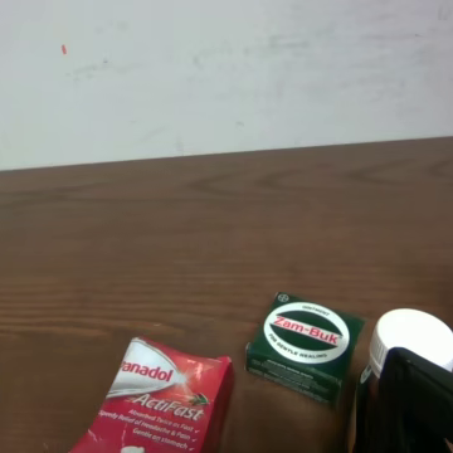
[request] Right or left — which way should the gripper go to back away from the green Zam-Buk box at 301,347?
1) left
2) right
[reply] 1
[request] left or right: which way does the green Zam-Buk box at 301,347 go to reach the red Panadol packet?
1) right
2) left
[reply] 2
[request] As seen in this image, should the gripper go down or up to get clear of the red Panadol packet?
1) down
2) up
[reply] 2
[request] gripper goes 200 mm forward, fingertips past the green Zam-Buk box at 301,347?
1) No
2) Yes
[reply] 2
